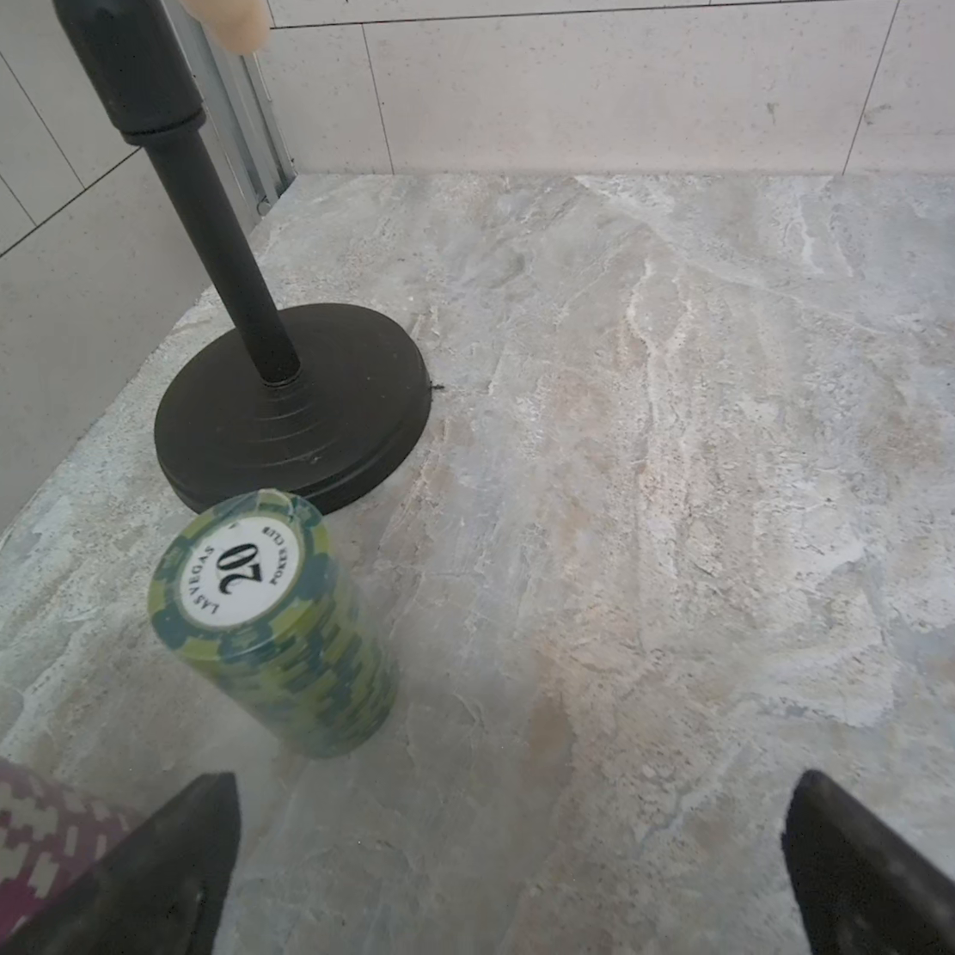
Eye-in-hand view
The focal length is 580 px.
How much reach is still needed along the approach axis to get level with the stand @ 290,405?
To be level with the stand @ 290,405, the gripper must still advance 6.0in.
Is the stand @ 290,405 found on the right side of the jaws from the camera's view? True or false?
false
